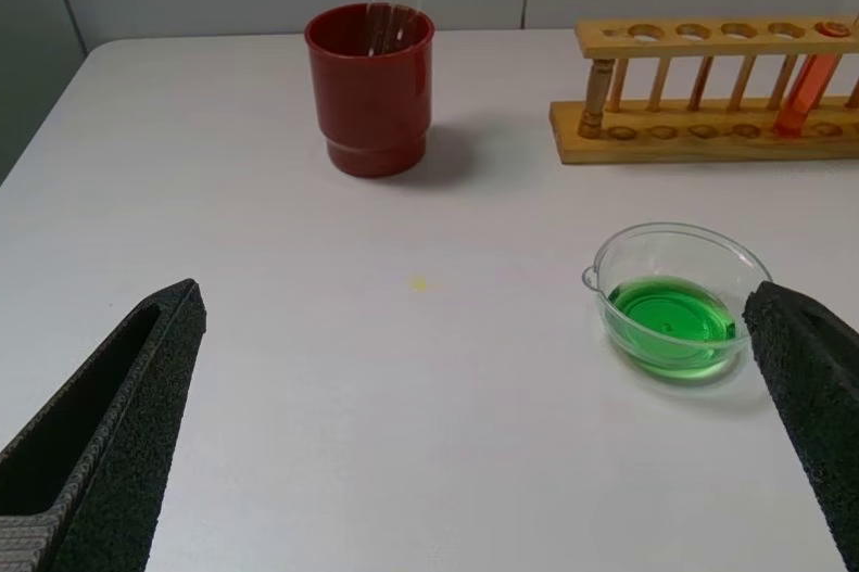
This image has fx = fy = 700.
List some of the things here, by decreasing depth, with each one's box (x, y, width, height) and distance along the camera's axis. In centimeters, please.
- red cup: [305, 3, 129, 175], 41.7 cm
- glass dish: [582, 223, 189, 160], 39.3 cm

